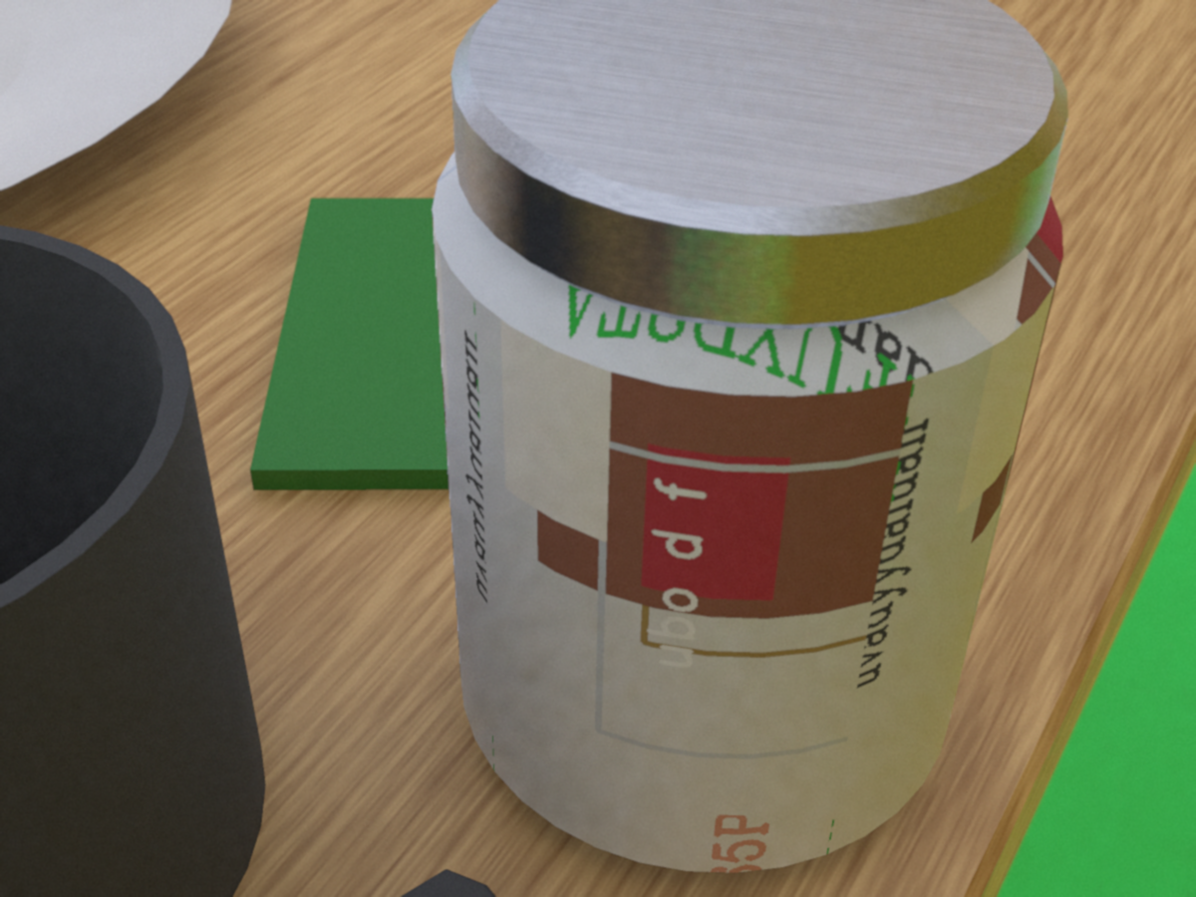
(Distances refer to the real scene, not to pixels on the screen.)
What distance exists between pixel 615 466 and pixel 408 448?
0.397 feet

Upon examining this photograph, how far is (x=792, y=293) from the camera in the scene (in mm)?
162

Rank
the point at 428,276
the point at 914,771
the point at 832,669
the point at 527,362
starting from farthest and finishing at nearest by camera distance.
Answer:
the point at 428,276 → the point at 914,771 → the point at 832,669 → the point at 527,362

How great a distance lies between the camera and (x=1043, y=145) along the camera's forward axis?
170 millimetres

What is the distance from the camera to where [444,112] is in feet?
1.319

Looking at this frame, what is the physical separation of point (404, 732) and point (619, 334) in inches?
4.02

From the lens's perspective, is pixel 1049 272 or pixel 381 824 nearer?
pixel 1049 272

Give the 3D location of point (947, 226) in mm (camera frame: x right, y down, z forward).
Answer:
(36, -23, 162)

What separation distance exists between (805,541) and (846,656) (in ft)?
0.075

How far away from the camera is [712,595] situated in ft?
0.610

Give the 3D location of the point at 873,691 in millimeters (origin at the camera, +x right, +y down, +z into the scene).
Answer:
(36, 31, 203)

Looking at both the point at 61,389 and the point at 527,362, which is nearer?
the point at 527,362

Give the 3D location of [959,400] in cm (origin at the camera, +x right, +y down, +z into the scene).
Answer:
(4.0, -0.5, 17.5)

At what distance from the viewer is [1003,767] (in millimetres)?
244

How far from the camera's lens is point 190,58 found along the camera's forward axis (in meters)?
0.378

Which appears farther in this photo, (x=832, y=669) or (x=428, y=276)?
(x=428, y=276)

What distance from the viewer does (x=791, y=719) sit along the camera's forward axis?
0.201m

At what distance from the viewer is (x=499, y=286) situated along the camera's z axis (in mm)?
178

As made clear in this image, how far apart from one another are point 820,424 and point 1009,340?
2.5 cm

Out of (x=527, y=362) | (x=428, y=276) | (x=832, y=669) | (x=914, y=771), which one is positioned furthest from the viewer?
(x=428, y=276)

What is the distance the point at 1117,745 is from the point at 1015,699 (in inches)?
36.26

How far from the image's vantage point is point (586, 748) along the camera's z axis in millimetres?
212

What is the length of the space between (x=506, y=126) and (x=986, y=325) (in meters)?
0.057
